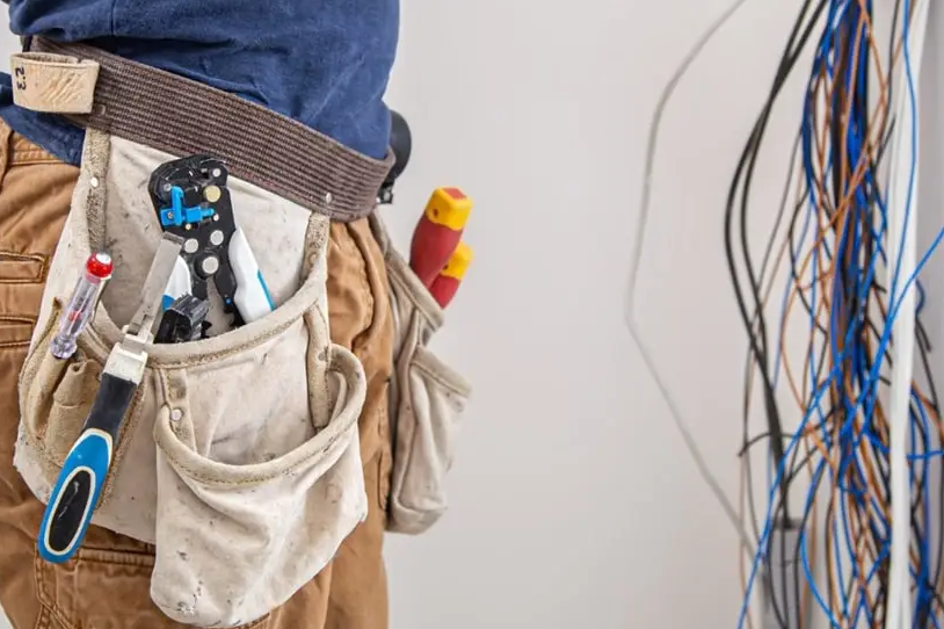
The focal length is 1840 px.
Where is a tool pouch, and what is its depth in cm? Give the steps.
Pixel: (207, 405)
Edges: (102, 134), (273, 607)
Size in the image = √((273 − 102)² + (607 − 134)²) = 503 px
Actual size ≈ 31.9 cm
Distance from the camera = focal length × actual size / size in the image = 1840 × 31.9 / 503 = 116.7 cm
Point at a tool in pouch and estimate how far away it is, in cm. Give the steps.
Pixel: (106, 419)
Edges: (50, 561), (175, 236)
Size in the image = √((175 − 50)² + (561 − 236)²) = 348 px
Actual size ≈ 21.0 cm
Distance from the camera = focal length × actual size / size in the image = 1840 × 21.0 / 348 = 111.0 cm
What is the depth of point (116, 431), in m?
1.11
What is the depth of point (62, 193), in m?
1.19
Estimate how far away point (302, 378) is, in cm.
120.5
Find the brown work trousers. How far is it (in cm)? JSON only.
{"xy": [99, 613], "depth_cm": 116.6}
